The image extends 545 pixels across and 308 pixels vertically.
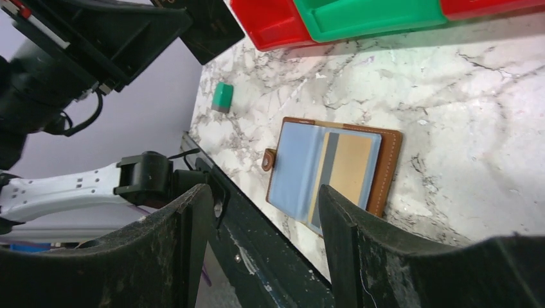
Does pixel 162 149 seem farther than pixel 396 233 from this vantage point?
Yes

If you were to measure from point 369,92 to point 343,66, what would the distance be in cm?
4.6

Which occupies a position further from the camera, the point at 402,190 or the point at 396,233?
the point at 402,190

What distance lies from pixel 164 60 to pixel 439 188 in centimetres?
69.1

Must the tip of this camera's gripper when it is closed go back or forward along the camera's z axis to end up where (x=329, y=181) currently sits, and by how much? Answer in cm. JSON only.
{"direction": "forward", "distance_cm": 9.3}

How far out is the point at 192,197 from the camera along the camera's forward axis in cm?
12.0

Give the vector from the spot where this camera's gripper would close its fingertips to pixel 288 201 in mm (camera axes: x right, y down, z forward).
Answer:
(20, 29, 139)

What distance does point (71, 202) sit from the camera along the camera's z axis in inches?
17.52

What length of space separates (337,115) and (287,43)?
0.316 ft

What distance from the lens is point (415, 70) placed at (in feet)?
0.648

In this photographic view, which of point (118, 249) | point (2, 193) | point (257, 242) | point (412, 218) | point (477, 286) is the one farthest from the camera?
point (2, 193)

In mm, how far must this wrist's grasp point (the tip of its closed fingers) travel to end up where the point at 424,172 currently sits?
110

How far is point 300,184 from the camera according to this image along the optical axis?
0.275 m

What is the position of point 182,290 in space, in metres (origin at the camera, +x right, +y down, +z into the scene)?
(-0.034, 0.049, 0.101)

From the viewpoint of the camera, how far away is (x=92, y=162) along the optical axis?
2.250 ft

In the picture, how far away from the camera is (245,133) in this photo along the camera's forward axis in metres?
0.431

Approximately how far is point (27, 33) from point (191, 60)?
53.1 cm

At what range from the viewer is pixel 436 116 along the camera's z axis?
0.181 metres

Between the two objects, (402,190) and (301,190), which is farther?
(301,190)

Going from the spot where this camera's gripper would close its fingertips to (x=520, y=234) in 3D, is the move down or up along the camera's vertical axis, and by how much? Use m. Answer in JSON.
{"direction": "down", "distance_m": 0.020}

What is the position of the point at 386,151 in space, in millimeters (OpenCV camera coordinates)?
(82, -3, 204)

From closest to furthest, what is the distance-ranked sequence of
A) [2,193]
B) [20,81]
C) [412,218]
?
1. [412,218]
2. [20,81]
3. [2,193]

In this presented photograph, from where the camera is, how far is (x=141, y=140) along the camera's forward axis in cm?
72.2

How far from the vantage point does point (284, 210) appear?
29.3 cm

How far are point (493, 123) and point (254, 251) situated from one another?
0.956 ft

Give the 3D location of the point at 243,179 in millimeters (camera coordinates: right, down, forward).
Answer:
(-46, 35, 417)

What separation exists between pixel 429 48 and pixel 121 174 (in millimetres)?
447
